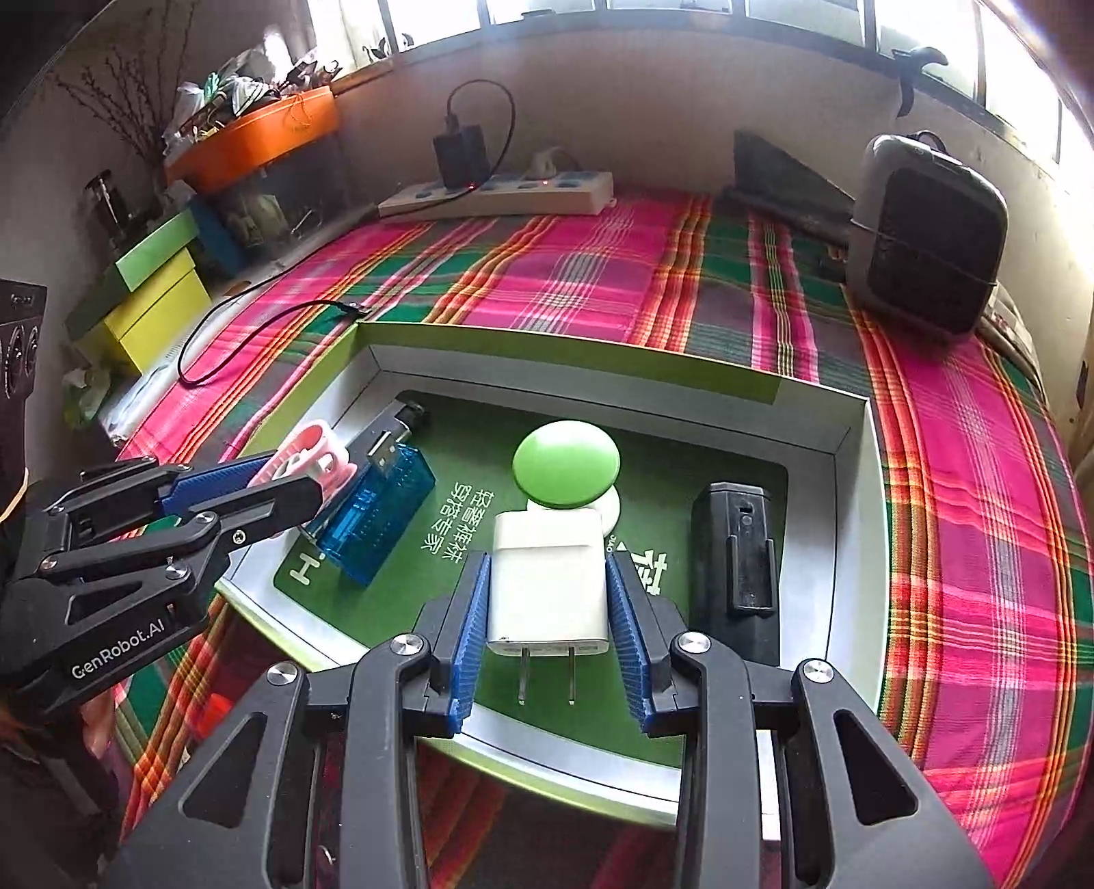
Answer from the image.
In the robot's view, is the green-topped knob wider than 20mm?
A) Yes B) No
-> A
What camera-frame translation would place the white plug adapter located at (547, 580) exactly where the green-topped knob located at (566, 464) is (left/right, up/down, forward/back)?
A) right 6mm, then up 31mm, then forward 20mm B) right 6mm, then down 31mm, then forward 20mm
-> A
